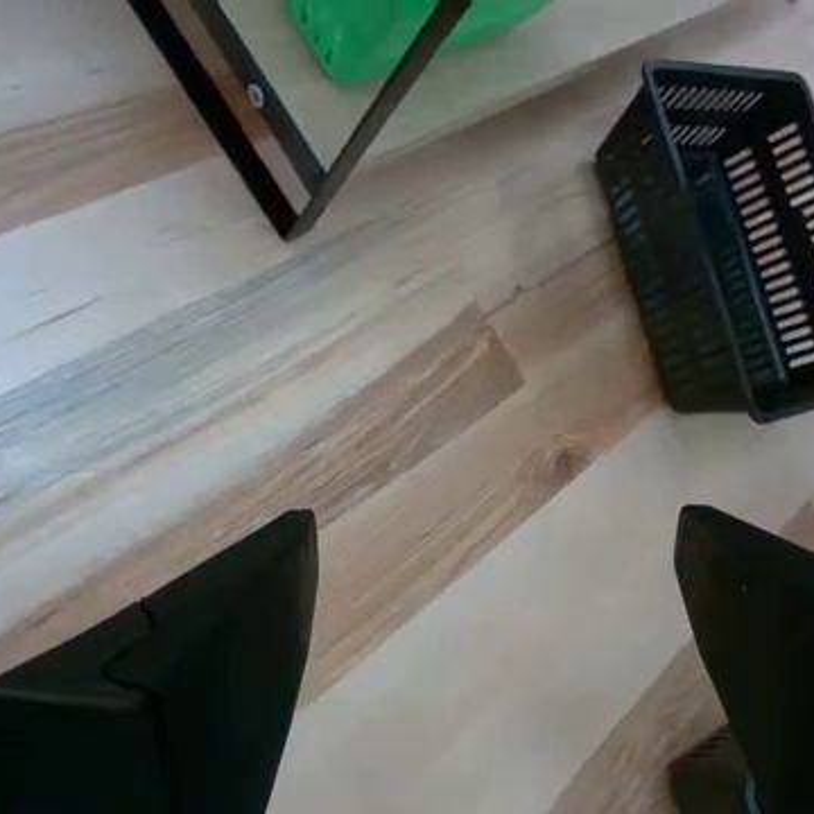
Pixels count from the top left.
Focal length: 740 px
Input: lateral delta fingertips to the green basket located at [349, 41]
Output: 0.035 meters to the left
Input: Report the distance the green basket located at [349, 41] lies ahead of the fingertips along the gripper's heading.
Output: 0.144 meters
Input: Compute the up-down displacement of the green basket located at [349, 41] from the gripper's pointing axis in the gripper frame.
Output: 0.085 meters up
